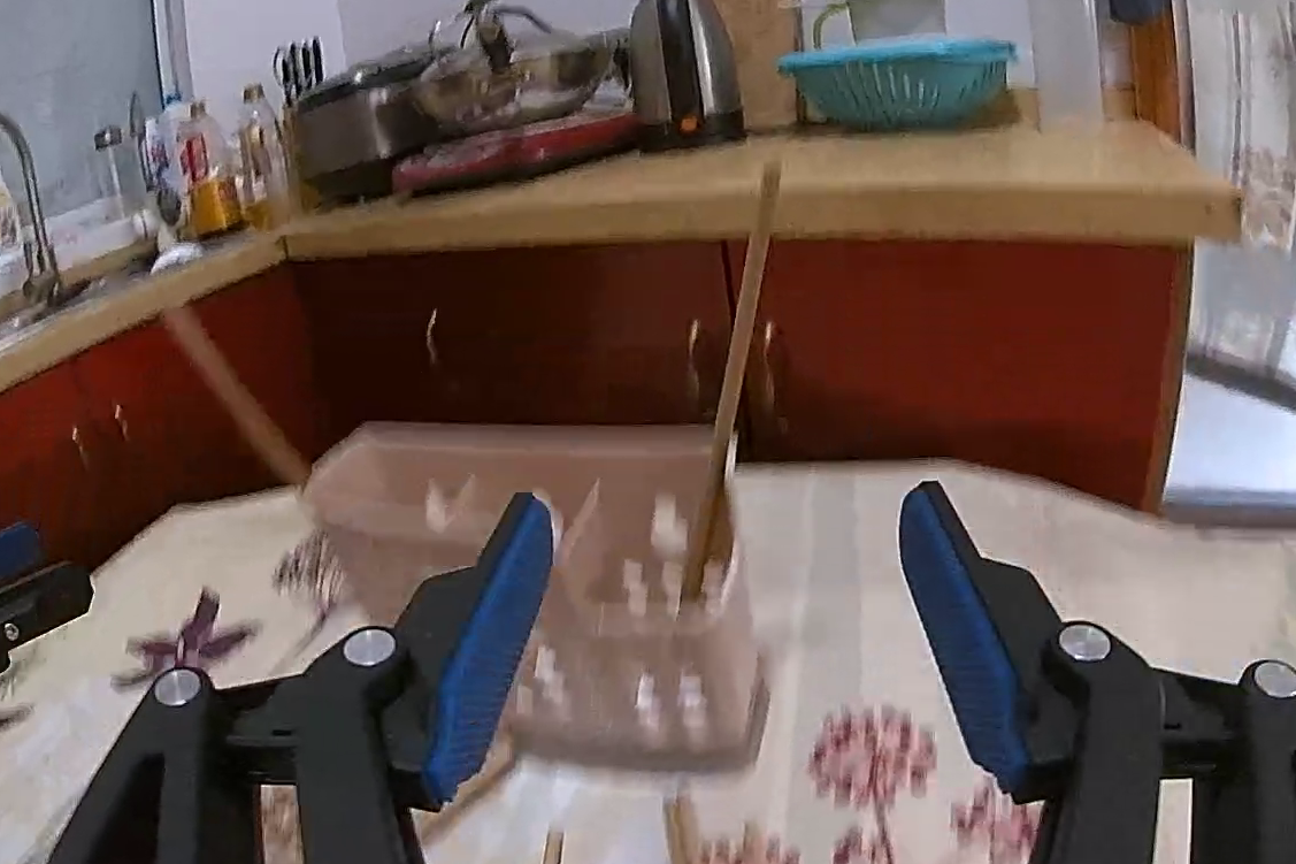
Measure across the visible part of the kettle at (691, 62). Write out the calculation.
True size ≈ 14.0 cm
Opposite edges: (629, 71), (734, 56)
Size in pixels = √((734 − 629)² + (71 − 56)²) = 106 px
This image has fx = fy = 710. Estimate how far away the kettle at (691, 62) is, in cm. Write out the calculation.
Distance = focal length × true size / size in pixels = 710 × 14.0 / 106 = 93.8 cm
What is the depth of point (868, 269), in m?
0.540
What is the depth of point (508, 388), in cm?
77.6
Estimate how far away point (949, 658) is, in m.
0.089
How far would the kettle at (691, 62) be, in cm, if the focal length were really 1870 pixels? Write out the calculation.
Distance = focal length × true size / size in pixels = 1870 × 14.0 / 106 = 247.0 cm
